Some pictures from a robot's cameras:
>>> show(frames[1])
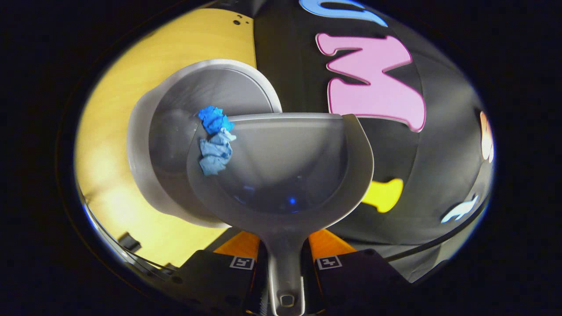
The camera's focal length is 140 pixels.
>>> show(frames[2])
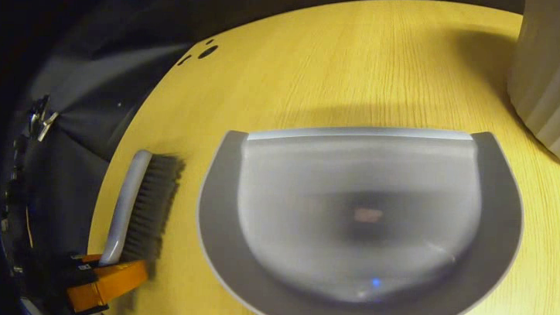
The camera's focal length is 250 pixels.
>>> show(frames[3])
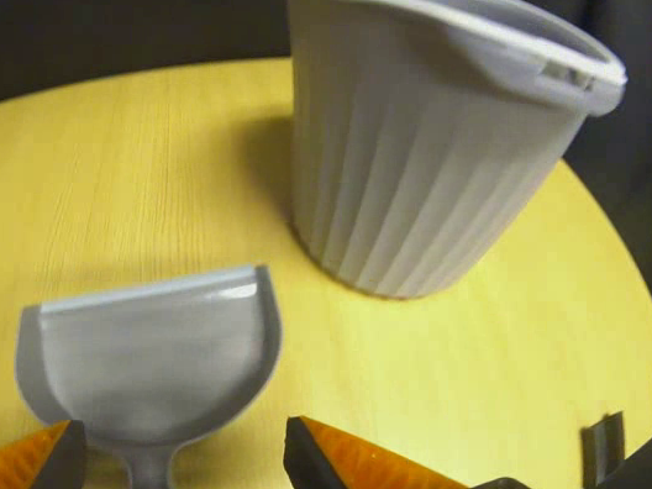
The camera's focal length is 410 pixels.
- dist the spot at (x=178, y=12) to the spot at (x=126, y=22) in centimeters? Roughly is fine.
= 8
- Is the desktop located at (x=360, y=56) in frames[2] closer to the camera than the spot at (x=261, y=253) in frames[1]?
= nope
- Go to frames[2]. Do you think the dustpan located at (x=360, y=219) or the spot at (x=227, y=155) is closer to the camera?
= dustpan located at (x=360, y=219)
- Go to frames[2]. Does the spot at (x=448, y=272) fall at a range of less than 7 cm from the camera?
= nope
